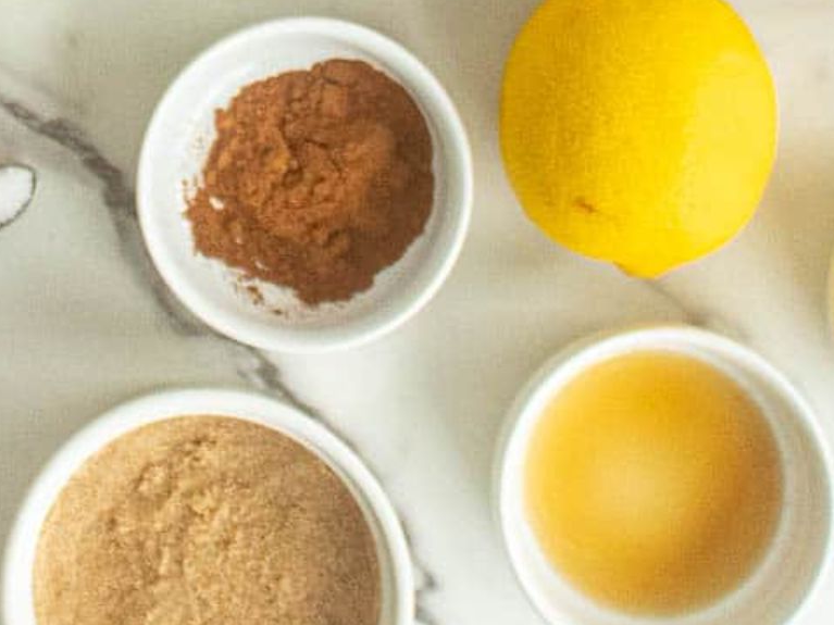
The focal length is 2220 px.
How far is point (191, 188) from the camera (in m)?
0.583
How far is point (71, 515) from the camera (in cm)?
58.0
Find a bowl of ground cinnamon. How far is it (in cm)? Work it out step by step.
Pixel: (303, 185)
Edges: (170, 289), (433, 80)
Span in pixels = √((433 − 170)² + (289 − 80)²) = 336 px
Actual span ≈ 8.7 cm
Depth = focal length × actual span ÷ span in pixels = 2220 × 8.7 ÷ 336 = 57.5 cm
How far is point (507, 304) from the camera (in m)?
0.599
